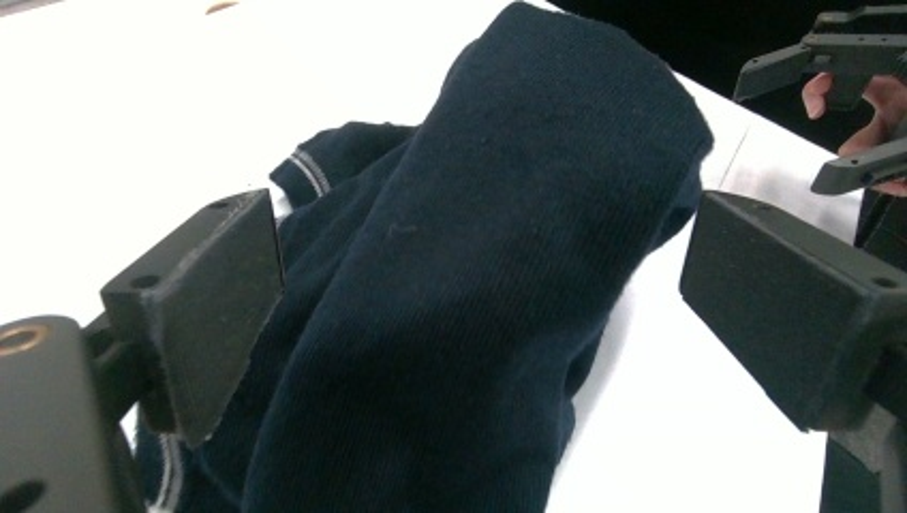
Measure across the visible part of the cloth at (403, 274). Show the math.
Real span ≈ 13.9 cm
Endpoints: (290, 218), (588, 367)
Span in pixels = √((588 − 290)² + (367 − 218)²) = 333 px
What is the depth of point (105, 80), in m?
0.297
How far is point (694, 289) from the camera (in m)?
0.095
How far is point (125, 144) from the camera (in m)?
0.272
